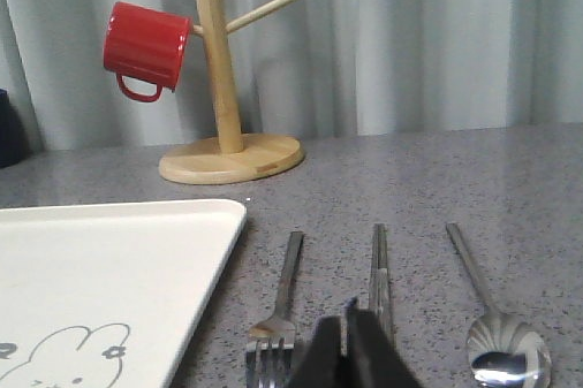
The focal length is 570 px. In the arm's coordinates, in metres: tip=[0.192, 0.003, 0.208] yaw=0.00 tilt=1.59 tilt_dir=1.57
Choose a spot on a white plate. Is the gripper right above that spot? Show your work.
White plate: at (91, 294)
Going straight down, the gripper lands: below the image
Error right in the image ≈ -0.166 m
Error up in the image ≈ 0.214 m
Image right, in the arm's axes = (cos(yaw), sin(yaw)) = (cos(0.00), sin(0.00)) = (1.000, 0.000)
Image up, in the arm's axes = (-sin(yaw), cos(yaw)) = (0.000, 1.000)
Move = error right · image right + error up · image up = -0.166 · (1.000, 0.000) + 0.214 · (0.000, 1.000) = (-0.166, 0.214) m
Target = tip + move = (0.192, 0.003) + (-0.166, 0.214) = (0.026, 0.217) m
Length of the move = √((-0.166)² + 0.214²) = 0.271 m
Lined up (within 0.02 m)? 0.271 ≥ 0.02, so no
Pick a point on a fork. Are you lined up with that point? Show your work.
Fork: at (270, 341)
Going straight down, the gripper lands: below the image
Error right in the image ≈ -0.044 m
Error up in the image ≈ 0.133 m
Image right, in the arm's axes = (cos(yaw), sin(yaw)) = (cos(0.00), sin(0.00)) = (1.000, 0.000)
Image up, in the arm's axes = (-sin(yaw), cos(yaw)) = (0.000, 1.000)
Move = error right · image right + error up · image up = -0.044 · (1.000, 0.000) + 0.133 · (0.000, 1.000) = (-0.044, 0.133) m
Target = tip + move = (0.192, 0.003) + (-0.044, 0.133) = (0.148, 0.136) m
Length of the move = √((-0.044)² + 0.133²) = 0.140 m
Lined up (within 0.02 m)? 0.140 ≥ 0.02, so no
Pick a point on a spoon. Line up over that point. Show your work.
Spoon: at (508, 355)
Going straight down, the gripper lands: below the image
Error right in the image ≈ 0.065 m
Error up in the image ≈ 0.122 m
Image right, in the arm's axes = (cos(yaw), sin(yaw)) = (cos(0.00), sin(0.00)) = (1.000, 0.000)
Image up, in the arm's axes = (-sin(yaw), cos(yaw)) = (0.000, 1.000)
Move = error right · image right + error up · image up = 0.065 · (1.000, 0.000) + 0.122 · (0.000, 1.000) = (0.065, 0.122) m
Target = tip + move = (0.192, 0.003) + (0.065, 0.122) = (0.257, 0.125) m
Length of the move = √(0.065² + 0.122²) = 0.138 m
Lined up before moving (within 0.02 m)? 0.138 ≥ 0.02, so no
